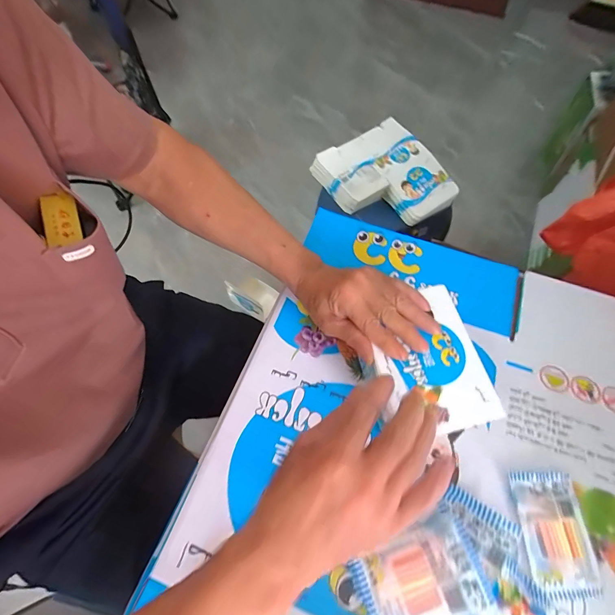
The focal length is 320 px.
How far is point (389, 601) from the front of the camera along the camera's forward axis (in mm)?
271

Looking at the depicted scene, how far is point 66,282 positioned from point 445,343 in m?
0.334

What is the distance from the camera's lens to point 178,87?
1694 millimetres

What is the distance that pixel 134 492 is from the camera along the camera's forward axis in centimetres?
42.0

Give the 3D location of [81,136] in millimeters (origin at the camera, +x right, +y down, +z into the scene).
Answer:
(-186, -141, 263)

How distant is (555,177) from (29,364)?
1.894m

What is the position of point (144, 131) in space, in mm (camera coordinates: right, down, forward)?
(-160, -173, 314)

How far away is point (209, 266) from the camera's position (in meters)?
1.150

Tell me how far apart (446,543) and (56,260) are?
38.6 cm

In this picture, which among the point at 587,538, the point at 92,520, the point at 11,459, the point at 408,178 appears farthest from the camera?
the point at 408,178

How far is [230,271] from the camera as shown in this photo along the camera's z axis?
113.2 centimetres

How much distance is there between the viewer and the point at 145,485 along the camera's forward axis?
0.430 meters

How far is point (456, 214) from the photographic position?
133.5cm

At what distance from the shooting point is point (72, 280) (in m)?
0.243

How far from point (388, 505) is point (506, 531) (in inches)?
7.36

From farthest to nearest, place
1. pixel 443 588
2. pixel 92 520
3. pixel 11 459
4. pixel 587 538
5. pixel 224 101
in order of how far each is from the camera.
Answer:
pixel 224 101, pixel 92 520, pixel 587 538, pixel 443 588, pixel 11 459

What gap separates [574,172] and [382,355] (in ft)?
4.792

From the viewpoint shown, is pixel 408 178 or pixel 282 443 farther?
pixel 408 178

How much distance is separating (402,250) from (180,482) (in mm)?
454

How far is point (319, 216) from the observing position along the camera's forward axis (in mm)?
497

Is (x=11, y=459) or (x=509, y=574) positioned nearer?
(x=11, y=459)

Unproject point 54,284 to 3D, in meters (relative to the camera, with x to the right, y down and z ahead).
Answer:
(-0.181, -0.016, 0.229)
